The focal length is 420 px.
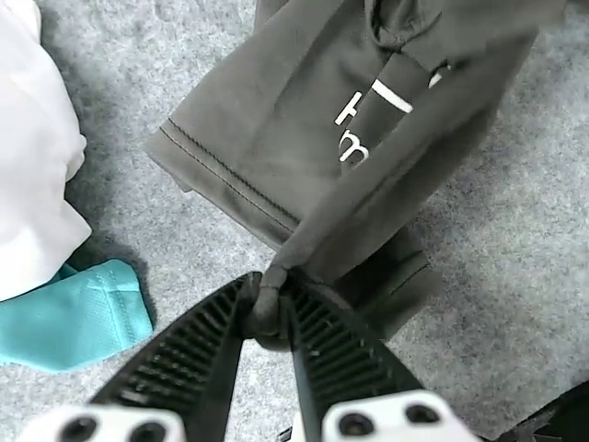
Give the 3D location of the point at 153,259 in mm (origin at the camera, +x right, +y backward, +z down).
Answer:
(-86, -278, 28)

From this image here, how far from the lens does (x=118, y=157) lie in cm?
27.5

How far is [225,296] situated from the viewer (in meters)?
0.12

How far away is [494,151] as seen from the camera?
9.84 inches

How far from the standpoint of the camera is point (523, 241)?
0.827 feet

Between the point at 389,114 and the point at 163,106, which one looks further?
the point at 163,106

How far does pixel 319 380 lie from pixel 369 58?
6.56 inches

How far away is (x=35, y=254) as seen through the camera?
226mm

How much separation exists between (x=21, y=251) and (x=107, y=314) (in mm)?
56

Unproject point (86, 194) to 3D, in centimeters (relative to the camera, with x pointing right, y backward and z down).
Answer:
(-13.1, -27.9, -1.4)

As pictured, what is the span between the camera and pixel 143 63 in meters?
0.27

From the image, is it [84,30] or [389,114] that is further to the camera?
[84,30]

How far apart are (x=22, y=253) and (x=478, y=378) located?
0.27 m

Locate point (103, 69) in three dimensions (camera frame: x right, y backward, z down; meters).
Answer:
(-0.116, -0.270, -0.094)

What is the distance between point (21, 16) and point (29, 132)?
0.234 feet

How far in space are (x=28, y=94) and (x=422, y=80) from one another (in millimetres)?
213

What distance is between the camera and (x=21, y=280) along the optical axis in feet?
0.72

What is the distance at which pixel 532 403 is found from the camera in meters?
0.26

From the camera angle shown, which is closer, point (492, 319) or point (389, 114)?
point (389, 114)

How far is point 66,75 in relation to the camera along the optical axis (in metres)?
0.27

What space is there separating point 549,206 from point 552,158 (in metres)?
0.03
